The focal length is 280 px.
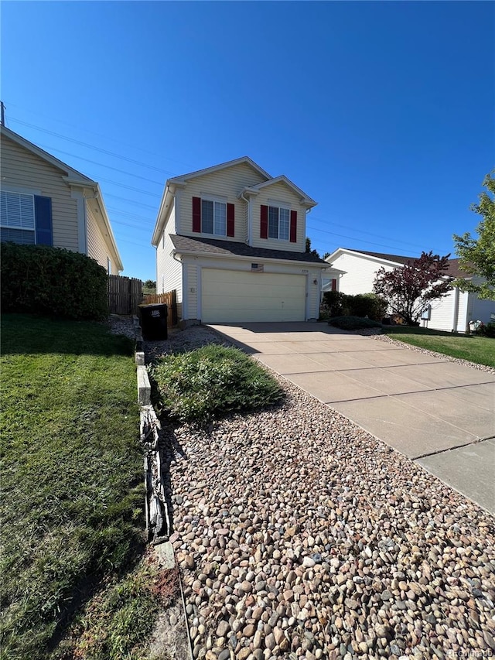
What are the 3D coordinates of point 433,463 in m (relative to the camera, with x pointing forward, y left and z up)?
(2.85, -1.90, -1.37)

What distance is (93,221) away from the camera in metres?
11.3

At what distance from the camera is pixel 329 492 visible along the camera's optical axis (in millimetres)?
2398

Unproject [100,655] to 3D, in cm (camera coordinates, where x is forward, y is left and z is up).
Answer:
(127, 67, -149)

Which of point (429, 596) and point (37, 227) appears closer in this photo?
point (429, 596)

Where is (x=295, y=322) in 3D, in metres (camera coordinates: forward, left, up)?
(13.15, -2.25, 0.37)

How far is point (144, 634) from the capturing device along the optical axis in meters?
1.36

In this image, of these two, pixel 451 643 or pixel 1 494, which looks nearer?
pixel 451 643

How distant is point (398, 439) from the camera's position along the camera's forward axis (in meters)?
3.30

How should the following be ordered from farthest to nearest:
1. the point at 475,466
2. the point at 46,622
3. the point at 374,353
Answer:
the point at 374,353 > the point at 475,466 > the point at 46,622

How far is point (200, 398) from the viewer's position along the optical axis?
144 inches

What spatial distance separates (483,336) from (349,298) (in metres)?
7.47

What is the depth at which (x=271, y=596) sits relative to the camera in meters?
1.57

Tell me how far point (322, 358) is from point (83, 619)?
6139mm

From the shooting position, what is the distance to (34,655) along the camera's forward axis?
1.26 metres

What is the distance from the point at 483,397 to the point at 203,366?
4.91 m

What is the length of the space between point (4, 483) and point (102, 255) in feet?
46.0

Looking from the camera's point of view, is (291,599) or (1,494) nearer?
(291,599)

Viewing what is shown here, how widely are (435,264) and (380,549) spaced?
1553 cm

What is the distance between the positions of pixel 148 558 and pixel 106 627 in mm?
390

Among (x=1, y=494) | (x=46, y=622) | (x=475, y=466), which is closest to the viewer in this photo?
(x=46, y=622)

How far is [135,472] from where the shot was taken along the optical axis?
2.40m

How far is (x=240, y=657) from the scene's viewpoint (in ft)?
4.31
